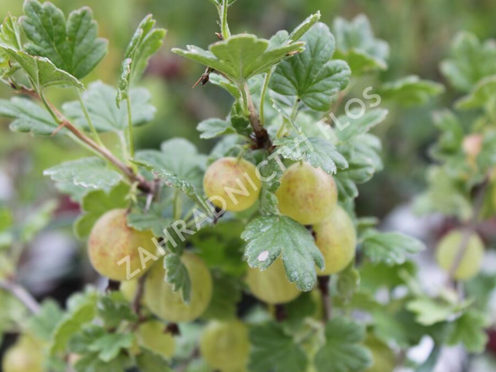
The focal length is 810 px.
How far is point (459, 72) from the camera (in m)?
0.314
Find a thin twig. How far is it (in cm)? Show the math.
Position in the image: (89, 141)
Edges: (21, 86), (151, 189)
Apparent size = √((151 - 21)² + (189 - 86)²) = 166 px
Physical size ≈ 4.7 cm
Depth = focal length × physical size / apparent size = 810 × 4.7 / 166 = 22.9 cm
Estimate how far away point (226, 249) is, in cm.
25.5
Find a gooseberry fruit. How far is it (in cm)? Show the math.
Position in the image: (173, 299)
Edges: (148, 306), (211, 275)
Apparent size = √((211 - 148)² + (306 - 275)²) = 70 px
Physical size ≈ 2.1 cm
Depth = focal length × physical size / apparent size = 810 × 2.1 / 70 = 24.3 cm
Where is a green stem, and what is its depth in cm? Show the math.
Position in the image: (130, 128)
Edges: (128, 95), (131, 157)
Apparent size = √((131 - 128)² + (157 - 95)²) = 62 px
Physical size ≈ 1.8 cm
Depth = focal length × physical size / apparent size = 810 × 1.8 / 62 = 23.5 cm
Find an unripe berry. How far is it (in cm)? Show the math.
Position in the image: (118, 246)
Edges: (99, 218), (138, 276)
Apparent size = √((138 - 99)² + (276 - 218)²) = 70 px
Physical size ≈ 2.0 cm
Depth = focal length × physical size / apparent size = 810 × 2.0 / 70 = 23.1 cm
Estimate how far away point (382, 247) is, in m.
0.241
